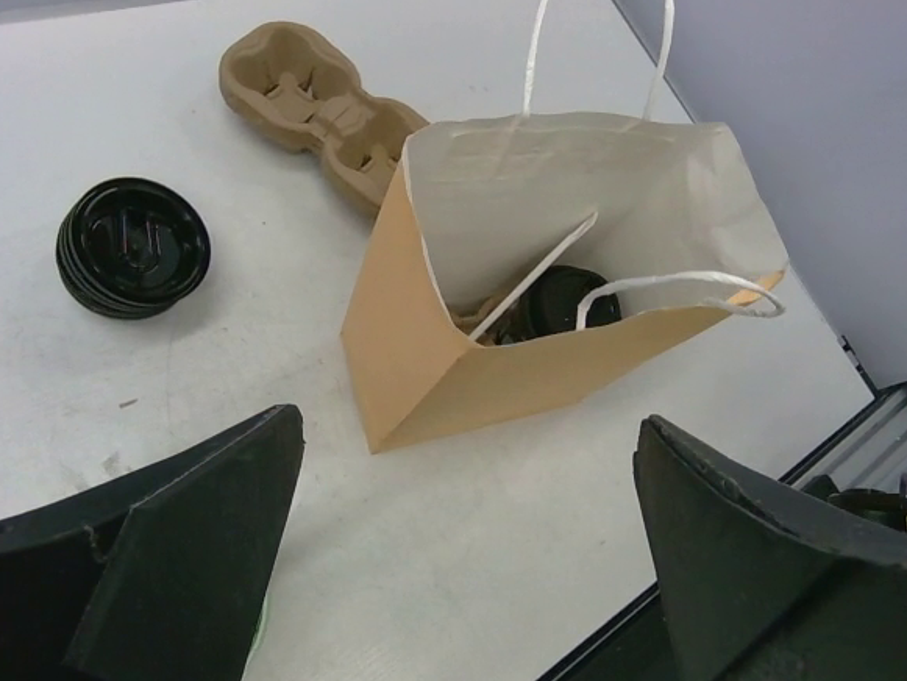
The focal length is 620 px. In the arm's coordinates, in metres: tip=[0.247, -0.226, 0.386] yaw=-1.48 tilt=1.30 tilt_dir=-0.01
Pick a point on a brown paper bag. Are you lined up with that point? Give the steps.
Brown paper bag: pixel (484, 194)
Going straight down, the gripper lands at: (312, 549)
Gap right in the image ≈ 0.059 m
Gap up in the image ≈ 0.198 m
Image right, in the arm's axes = (cos(yaw), sin(yaw)) = (cos(-1.48), sin(-1.48)) = (0.091, -0.996)
Image up, in the arm's axes = (-sin(yaw), cos(yaw)) = (0.996, 0.091)
Move = gap right × image right + gap up × image up = 0.059 × (0.091, -0.996) + 0.198 × (0.996, 0.091) = (0.203, -0.041) m
Goal = tip + move = (0.247, -0.226) + (0.203, -0.041) = (0.450, -0.267) m
Length of the move = √(0.203² + (-0.041)²) = 0.207 m
Lined up (within 0.02 m)? 0.207 ≥ 0.02, so no
